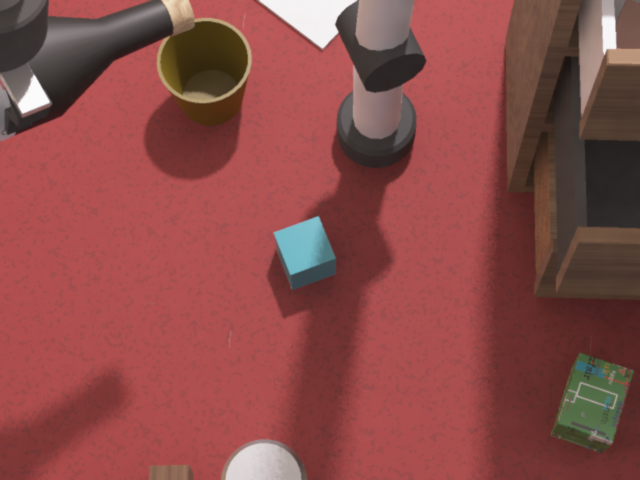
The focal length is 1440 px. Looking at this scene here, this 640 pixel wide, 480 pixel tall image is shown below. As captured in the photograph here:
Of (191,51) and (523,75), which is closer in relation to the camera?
(523,75)

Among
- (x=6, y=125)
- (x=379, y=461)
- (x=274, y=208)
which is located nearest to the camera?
(x=6, y=125)

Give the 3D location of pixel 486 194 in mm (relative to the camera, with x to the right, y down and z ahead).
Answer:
(151, -41, 1308)

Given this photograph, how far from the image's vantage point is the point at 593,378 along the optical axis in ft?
3.93

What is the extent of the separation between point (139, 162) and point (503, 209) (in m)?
0.34

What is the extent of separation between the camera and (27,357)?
49.67 inches

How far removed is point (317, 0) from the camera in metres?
1.37

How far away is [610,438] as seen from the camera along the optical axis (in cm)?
118.1

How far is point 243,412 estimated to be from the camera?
124.1 centimetres

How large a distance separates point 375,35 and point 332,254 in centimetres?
21.8

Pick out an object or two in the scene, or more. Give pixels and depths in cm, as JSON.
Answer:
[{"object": "cup", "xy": [206, 70], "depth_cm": 135.1}, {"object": "box", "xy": [592, 403], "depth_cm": 119.2}]

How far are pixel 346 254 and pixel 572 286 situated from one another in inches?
10.01

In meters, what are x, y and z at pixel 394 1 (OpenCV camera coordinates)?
(0.055, -0.177, 1.065)

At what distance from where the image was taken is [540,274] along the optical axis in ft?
4.00

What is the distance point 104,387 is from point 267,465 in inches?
8.44

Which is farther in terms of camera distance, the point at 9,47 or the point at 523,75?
the point at 523,75

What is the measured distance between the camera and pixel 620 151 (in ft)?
3.80

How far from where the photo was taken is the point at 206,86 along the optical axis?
1.35 metres
